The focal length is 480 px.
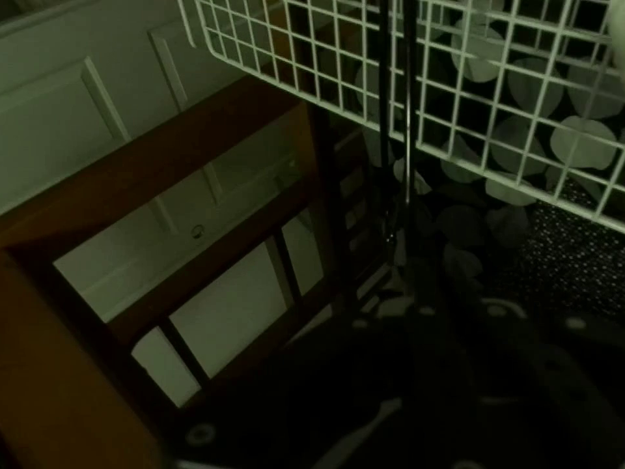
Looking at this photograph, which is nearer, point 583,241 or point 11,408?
point 11,408

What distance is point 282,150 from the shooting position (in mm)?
1836

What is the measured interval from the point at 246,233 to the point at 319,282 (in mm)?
420

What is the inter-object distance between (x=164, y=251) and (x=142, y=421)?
135.5 centimetres

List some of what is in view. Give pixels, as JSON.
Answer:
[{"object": "hanger", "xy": [409, 124]}]

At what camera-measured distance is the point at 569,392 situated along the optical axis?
0.09 meters

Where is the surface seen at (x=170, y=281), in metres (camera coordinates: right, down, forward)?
(-0.261, 0.087, 0.906)

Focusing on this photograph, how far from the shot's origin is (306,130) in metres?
0.86

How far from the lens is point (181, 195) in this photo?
1658 millimetres

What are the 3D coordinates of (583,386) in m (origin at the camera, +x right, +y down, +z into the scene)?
(0.051, 0.029, 0.087)

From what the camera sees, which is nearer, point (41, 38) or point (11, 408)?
point (11, 408)

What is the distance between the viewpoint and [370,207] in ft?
3.64

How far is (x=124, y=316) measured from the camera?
0.86 metres

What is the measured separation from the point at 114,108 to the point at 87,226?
33.58 inches

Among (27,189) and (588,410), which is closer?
(588,410)

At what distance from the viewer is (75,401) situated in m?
0.43

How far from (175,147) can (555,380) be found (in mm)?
654

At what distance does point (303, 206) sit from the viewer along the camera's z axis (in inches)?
40.78
